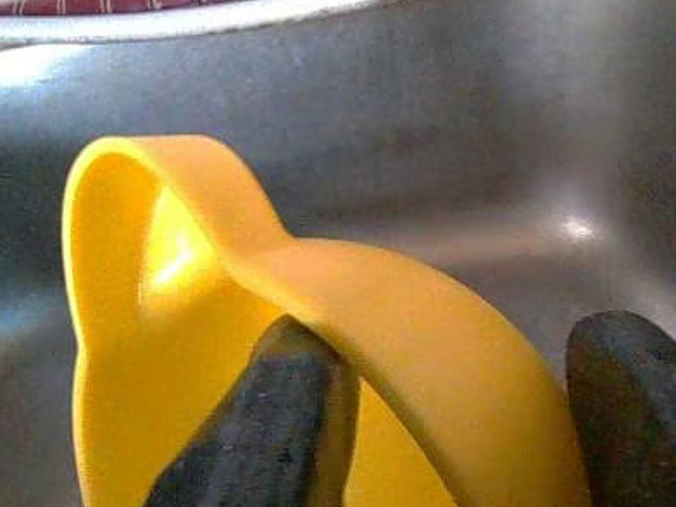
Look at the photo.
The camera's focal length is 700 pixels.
distance camera to the point at [580, 373]: 8.7 centimeters
the point at [547, 376] vs the point at [323, 43] closest: the point at [547, 376]
the point at [152, 116] camera distance: 28.8 centimeters
the point at [206, 475]-the point at [356, 156] closer to camera: the point at [206, 475]
measured depth of the point at [533, 463]: 7.9 centimeters
distance between the point at [547, 376] and the point at [323, 43]: 19.7 centimeters
